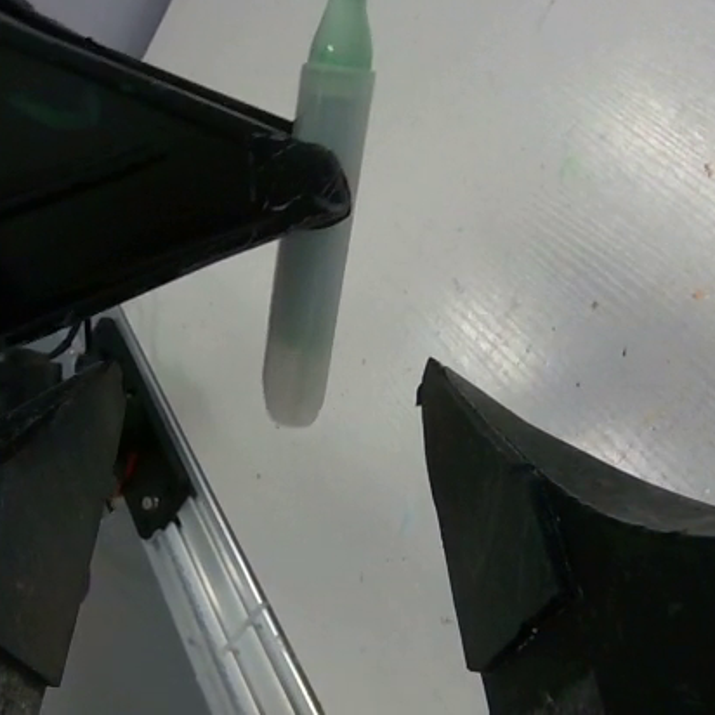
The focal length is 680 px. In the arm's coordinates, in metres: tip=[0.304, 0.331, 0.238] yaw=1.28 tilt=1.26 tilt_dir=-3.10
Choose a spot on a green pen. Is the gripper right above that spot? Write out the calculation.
Green pen: pixel (335, 82)
Spot straight below the gripper: (281, 381)
Offset right in the image ≈ 0.032 m
Offset up in the image ≈ 0.054 m
Image right, in the arm's axes = (cos(yaw), sin(yaw)) = (cos(1.28), sin(1.28)) = (0.287, 0.958)
Image up, in the arm's axes = (-sin(yaw), cos(yaw)) = (-0.958, 0.287)
Move = offset right · image right + offset up · image up = 0.032 · (0.287, 0.958) + 0.054 · (-0.958, 0.287) = (-0.043, 0.046) m
Target = tip + move = (0.304, 0.331) + (-0.043, 0.046) = (0.261, 0.377) m
Distance to move = √((-0.043)² + 0.046²) = 0.063 m
Lined up (within 0.02 m)? 0.063 ≥ 0.02, so no
